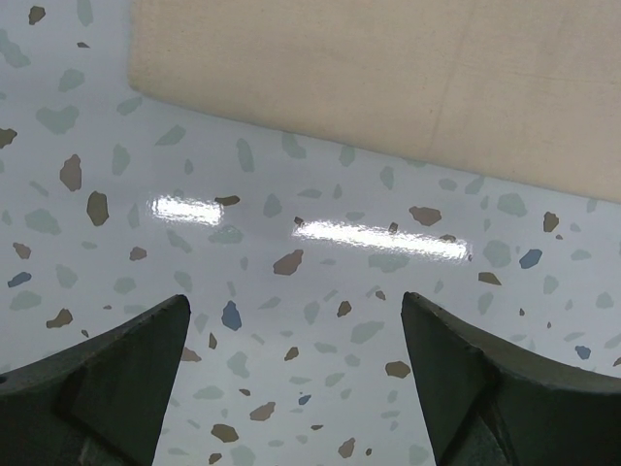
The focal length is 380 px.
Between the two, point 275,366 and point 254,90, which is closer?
point 254,90

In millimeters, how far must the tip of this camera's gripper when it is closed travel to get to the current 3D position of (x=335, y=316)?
108

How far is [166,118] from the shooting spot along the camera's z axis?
0.669ft

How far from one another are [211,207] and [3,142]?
0.114 meters

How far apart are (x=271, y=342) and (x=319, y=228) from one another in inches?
3.38

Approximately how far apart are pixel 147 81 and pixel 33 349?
189 mm

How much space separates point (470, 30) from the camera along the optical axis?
199 mm

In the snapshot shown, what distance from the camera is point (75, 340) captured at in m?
0.244

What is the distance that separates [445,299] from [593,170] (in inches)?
4.69

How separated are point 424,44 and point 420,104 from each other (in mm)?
30

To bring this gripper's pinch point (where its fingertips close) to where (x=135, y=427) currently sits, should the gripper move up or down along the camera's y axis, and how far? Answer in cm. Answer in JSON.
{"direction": "down", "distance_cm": 2.7}

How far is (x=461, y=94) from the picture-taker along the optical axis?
20.9cm

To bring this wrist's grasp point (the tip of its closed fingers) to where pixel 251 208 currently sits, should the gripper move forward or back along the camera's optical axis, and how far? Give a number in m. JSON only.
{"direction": "forward", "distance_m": 0.075}

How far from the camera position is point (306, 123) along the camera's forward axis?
0.687 ft

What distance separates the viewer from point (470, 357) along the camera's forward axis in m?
0.087

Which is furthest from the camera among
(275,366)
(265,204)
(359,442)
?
(359,442)

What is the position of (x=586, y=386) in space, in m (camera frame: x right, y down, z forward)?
(0.043, 0.024, 0.059)

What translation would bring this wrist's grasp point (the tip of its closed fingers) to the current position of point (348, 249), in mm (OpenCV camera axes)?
(28, -16, 87)

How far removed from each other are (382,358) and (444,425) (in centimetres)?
16.5

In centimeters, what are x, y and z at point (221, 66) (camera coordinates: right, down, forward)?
(-5.0, -8.9, 19.7)

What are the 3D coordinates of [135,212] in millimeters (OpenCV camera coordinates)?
(-106, -14, 219)

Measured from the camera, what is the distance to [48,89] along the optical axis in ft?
0.641

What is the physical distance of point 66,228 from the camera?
220 mm

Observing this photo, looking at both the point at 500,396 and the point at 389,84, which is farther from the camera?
the point at 389,84

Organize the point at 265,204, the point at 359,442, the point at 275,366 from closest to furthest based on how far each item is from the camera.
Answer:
the point at 265,204
the point at 275,366
the point at 359,442

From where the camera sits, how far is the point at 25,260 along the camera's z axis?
0.737 ft

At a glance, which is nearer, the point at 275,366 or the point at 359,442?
the point at 275,366
